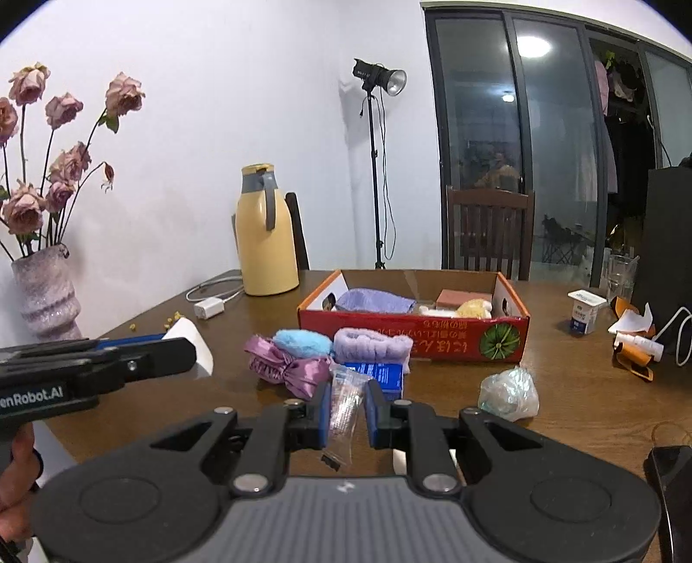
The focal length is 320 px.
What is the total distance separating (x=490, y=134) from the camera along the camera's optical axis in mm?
1736

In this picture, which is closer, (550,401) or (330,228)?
(550,401)

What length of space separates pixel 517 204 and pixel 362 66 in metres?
1.224

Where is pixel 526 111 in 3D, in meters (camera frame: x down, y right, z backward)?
(-1.302, 1.162, -1.542)

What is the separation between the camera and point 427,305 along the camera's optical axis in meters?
0.615

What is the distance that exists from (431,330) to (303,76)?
61.70 inches

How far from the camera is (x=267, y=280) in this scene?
0.737 metres

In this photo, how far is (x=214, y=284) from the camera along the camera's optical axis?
90.2cm

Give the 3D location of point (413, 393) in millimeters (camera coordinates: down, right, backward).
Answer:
(97, 80, -376)

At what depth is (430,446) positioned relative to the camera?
0.071 meters

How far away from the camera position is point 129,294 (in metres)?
0.684

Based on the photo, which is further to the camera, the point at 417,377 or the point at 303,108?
the point at 303,108

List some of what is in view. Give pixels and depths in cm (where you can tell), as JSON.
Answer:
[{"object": "yoghurt cup", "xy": [583, 312], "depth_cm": 45.2}, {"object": "box", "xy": [447, 348], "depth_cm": 41.8}, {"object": "lilac headband", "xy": [371, 344], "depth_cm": 39.4}, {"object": "blue packet", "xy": [383, 376]}, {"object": "purple satin scrunchie", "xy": [285, 366], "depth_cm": 40.0}, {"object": "lilac cloth", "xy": [373, 300], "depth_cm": 58.7}]

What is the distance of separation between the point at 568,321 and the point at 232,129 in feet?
3.778

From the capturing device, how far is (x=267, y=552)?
0.125 feet

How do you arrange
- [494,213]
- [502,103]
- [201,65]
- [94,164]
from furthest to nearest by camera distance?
[502,103]
[494,213]
[201,65]
[94,164]

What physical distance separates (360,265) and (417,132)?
39.51 inches

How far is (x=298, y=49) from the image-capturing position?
1229mm
